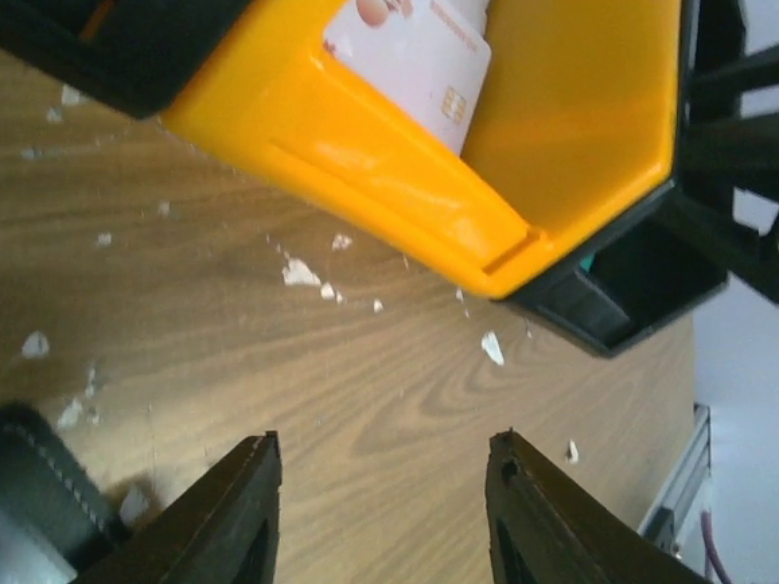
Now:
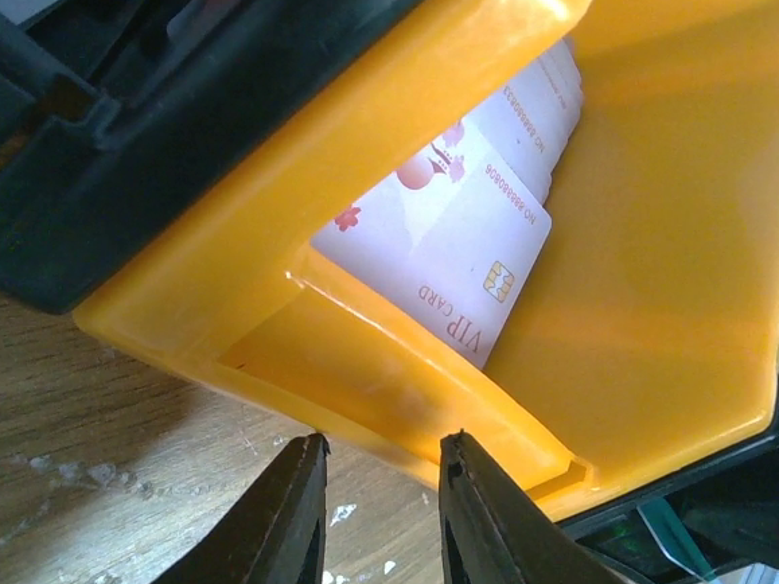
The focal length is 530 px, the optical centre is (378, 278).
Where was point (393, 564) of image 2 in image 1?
[381, 306]
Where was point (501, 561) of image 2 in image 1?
on the gripper
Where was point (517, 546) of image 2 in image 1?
on the gripper
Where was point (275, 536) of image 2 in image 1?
on the gripper
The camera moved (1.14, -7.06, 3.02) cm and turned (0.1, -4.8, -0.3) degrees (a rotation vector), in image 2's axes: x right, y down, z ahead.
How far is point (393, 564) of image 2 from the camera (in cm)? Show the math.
Same point in image 1: (381, 306)
Lens distortion: small
Without the rotation = (381, 306) rotated by (-0.1, 4.8, 0.3) degrees = (425, 307)
Parallax in y = 307 - 564 = -257 px
Pixels from centre = 307 - 278 = 29 px
Depth = (focal length · move down - pixels from centre · move ahead) / parallax = (530 · (-7.06) - 29 · 3.02) / (-257) = (-3741.8 - 87.58) / (-257) = -3829.38 / (-257) = 14.9 cm
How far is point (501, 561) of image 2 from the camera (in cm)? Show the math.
Same point in image 1: it moves with the camera, so can't triangulate
Estimated depth ≈ 5.8 cm
